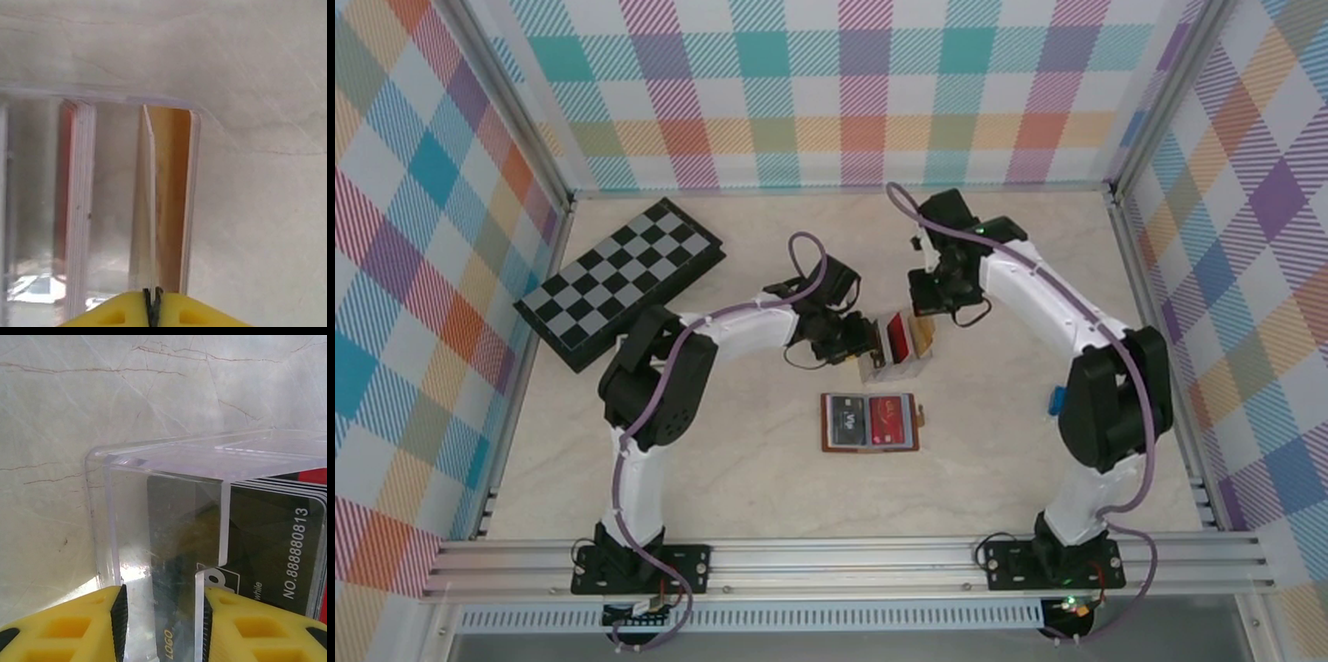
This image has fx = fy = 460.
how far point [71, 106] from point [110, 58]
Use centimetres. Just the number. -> 2.8
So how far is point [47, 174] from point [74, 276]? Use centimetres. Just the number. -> 5.0
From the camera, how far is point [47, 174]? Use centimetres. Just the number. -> 22.1
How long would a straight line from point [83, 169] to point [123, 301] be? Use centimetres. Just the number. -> 12.9
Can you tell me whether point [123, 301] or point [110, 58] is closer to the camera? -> point [123, 301]
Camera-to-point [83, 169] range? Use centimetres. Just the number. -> 20.9
